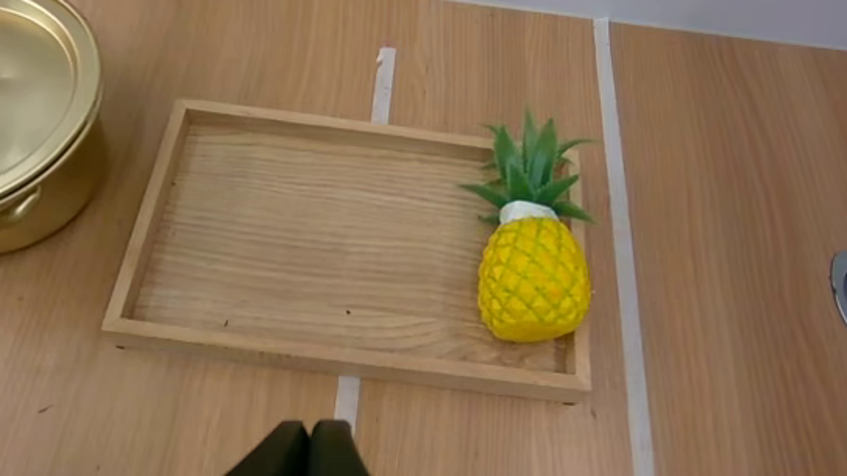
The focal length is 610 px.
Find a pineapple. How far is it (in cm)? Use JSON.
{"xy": [535, 292], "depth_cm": 29.9}
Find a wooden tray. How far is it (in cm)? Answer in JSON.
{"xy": [303, 242], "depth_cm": 36.3}
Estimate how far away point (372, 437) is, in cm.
32.6
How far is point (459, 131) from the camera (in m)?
0.42
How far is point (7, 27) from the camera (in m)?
0.34
